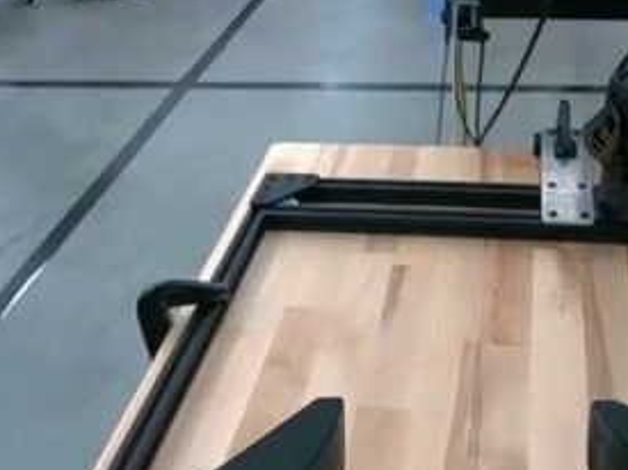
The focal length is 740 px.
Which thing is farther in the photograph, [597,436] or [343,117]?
[343,117]

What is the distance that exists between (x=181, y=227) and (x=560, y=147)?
1693 mm

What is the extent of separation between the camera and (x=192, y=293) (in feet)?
2.14

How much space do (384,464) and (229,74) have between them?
2872 mm

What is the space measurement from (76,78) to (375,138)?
57.30 inches

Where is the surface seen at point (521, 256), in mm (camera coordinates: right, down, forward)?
(198, 21, 687)

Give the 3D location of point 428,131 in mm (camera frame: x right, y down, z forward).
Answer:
(416, -369, 2666)

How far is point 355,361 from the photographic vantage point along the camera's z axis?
1.981 feet

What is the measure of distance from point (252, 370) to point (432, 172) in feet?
1.07

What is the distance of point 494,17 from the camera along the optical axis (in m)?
0.96

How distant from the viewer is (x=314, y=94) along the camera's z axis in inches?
117.73

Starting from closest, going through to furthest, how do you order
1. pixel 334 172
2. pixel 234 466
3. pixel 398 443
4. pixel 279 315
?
pixel 234 466
pixel 398 443
pixel 279 315
pixel 334 172

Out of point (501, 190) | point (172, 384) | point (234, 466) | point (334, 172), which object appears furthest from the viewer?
point (334, 172)

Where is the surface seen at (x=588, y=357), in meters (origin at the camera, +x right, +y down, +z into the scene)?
(0.222, 0.098, 0.571)

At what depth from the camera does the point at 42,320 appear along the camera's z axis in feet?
6.72

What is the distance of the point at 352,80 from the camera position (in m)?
3.07

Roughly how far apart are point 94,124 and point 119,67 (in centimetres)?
51.7

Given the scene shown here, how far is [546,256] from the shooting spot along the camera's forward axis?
2.237ft

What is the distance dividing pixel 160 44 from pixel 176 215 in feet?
4.84

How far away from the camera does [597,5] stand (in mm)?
891

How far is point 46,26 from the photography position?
3.93 m

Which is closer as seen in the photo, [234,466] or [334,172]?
[234,466]

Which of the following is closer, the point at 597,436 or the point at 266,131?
the point at 597,436
